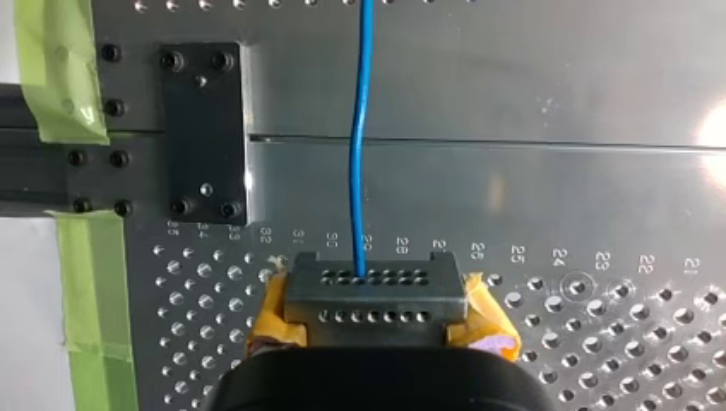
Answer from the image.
* **camera-to-black plate seen at x=201, y=129 distance (centimetres):** 28.9
* **the spot at pixel x=533, y=38 depth estimate (centimetres):** 24.3
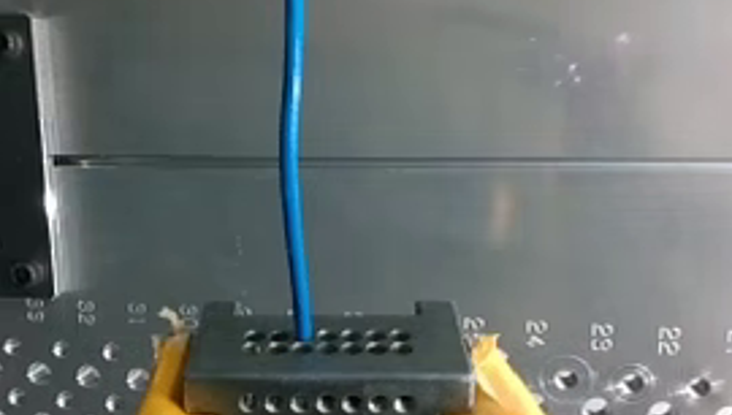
* **camera-to-spot at pixel x=440, y=226 distance (centimetres):** 26.8
* **the spot at pixel x=725, y=17 depth estimate (centimetres):** 24.8
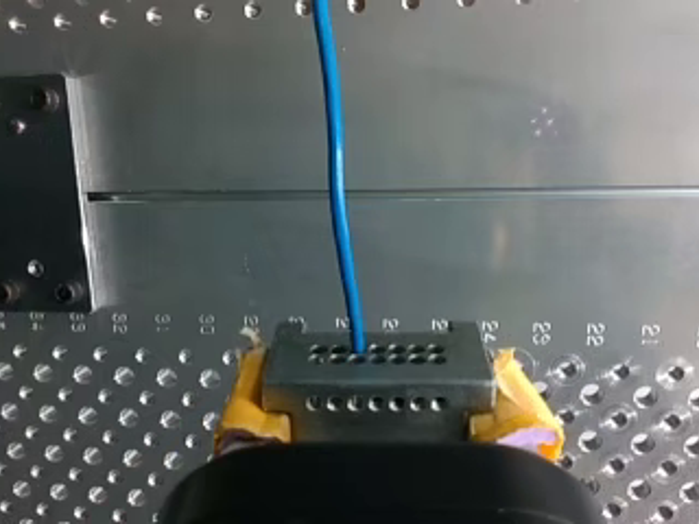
* **camera-to-spot at pixel x=617, y=361 distance (centimetres):** 25.4
* **the tabletop seen at x=608, y=132 depth estimate (centimetres):** 23.9
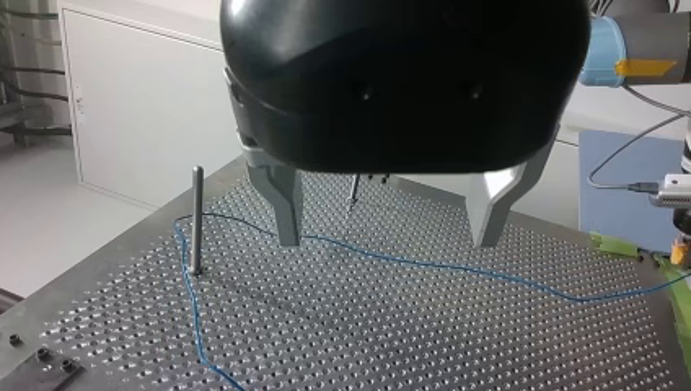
* **camera-to-upright post seen at x=196, y=220 distance (centimetres):** 62.5
* **the spot at pixel x=67, y=365 depth estimate (centimetres):** 50.0
